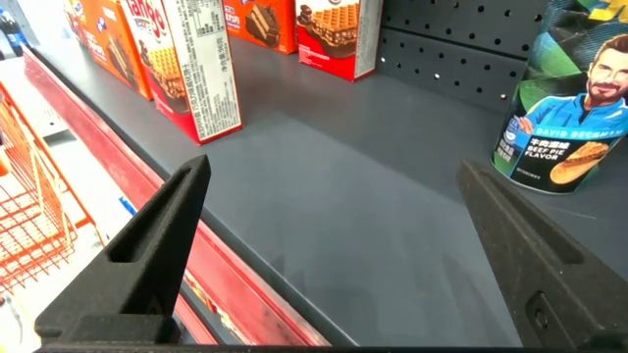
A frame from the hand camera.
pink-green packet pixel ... Not found.
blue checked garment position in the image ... Blue checked garment not visible.
